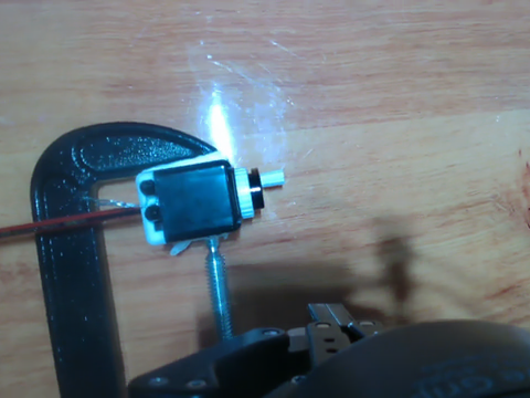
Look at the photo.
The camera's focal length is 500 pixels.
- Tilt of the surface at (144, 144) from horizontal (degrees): 4
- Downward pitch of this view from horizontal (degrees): 86
